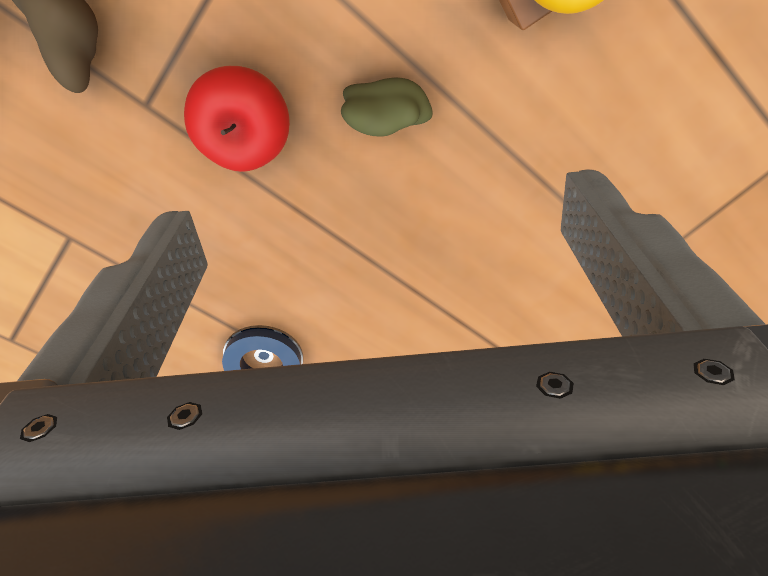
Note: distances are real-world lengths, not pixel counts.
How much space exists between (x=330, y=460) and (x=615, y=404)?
3.6 cm

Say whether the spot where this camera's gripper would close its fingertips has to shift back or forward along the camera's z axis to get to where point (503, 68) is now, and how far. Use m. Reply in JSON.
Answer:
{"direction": "forward", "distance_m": 0.181}

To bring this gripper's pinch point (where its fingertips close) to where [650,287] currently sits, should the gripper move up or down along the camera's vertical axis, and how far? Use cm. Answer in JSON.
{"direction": "down", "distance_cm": 2.1}

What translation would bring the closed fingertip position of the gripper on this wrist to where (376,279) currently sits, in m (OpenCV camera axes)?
(-0.004, 0.014, 0.273)

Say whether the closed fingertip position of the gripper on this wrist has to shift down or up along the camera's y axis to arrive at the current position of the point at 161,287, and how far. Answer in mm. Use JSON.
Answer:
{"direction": "down", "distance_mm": 20}

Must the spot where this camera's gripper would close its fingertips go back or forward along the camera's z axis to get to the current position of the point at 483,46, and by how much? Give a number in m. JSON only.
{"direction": "forward", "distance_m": 0.173}

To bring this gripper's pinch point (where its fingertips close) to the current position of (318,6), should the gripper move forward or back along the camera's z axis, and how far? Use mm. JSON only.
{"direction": "forward", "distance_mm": 157}

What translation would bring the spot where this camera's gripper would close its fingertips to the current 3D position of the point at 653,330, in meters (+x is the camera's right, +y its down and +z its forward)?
(0.056, 0.029, -0.055)

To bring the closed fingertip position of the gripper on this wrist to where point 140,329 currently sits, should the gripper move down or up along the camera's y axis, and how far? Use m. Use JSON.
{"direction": "down", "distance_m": 0.030}

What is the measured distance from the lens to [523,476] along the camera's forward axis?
0.060 metres

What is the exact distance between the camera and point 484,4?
1.055 feet

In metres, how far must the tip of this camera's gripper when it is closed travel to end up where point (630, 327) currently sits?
0.078

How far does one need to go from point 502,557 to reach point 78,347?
9.3 cm

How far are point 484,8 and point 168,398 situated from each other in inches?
12.67

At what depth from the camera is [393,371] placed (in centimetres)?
7.6

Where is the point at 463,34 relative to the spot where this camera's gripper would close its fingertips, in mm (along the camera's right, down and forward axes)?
(51, -137, 168)

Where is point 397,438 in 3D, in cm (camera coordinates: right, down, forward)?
(0.2, 1.9, 6.6)

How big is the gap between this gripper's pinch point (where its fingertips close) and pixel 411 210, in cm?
24.1

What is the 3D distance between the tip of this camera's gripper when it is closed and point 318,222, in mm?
248

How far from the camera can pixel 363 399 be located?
0.237 ft
